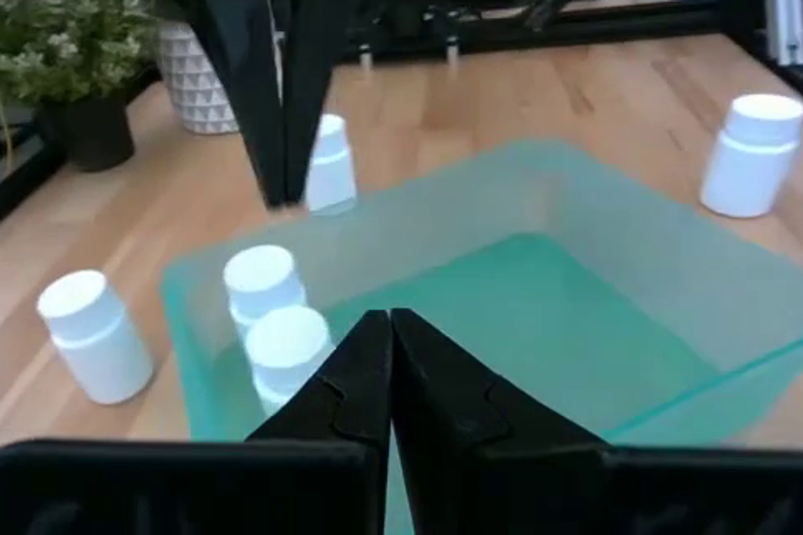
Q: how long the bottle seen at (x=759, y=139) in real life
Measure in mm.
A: 76 millimetres.
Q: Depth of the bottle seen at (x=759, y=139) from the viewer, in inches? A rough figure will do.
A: 12 inches.
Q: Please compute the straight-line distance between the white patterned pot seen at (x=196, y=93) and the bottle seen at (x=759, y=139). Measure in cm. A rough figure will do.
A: 46 centimetres.
